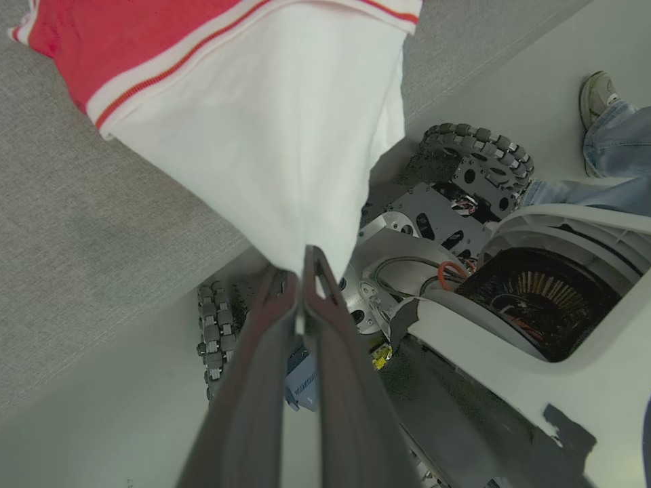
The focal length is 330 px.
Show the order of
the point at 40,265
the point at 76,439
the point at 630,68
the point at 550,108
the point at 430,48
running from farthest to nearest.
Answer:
the point at 630,68, the point at 550,108, the point at 76,439, the point at 430,48, the point at 40,265

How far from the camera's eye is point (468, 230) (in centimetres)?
62.2

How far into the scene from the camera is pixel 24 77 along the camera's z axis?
15.7cm

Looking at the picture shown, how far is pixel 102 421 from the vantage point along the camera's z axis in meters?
0.573

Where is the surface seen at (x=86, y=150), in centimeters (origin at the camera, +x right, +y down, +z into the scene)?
(-14.3, -5.7, 18.1)

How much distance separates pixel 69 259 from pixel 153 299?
0.061 meters

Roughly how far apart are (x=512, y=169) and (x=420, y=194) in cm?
15.1

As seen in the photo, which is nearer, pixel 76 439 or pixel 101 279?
pixel 101 279

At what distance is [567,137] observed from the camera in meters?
0.844

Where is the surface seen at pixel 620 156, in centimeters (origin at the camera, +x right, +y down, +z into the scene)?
(68.4, -20.3, 80.9)

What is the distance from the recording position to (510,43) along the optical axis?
0.318 m

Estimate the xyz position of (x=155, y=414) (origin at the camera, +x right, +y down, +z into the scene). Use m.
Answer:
(-0.325, 0.329, 0.608)

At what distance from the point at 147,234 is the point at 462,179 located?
49.2 cm

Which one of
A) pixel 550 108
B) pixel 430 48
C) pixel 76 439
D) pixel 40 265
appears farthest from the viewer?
pixel 550 108

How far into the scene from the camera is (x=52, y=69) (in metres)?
0.162

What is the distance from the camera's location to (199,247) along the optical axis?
237 mm

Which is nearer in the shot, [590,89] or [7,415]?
[7,415]

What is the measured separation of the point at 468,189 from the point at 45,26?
1.843 feet

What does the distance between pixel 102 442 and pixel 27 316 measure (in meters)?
0.558

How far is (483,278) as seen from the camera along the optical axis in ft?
1.096

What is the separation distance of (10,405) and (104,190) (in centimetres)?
16.6

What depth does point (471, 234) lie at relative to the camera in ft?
2.064

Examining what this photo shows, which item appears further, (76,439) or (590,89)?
(590,89)
